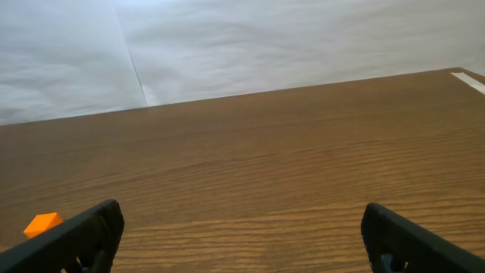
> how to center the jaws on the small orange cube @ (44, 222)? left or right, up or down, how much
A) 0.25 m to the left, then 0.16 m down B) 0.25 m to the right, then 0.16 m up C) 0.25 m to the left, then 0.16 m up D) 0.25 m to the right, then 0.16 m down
A
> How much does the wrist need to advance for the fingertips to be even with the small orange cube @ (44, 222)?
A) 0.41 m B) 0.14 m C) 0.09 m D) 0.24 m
B
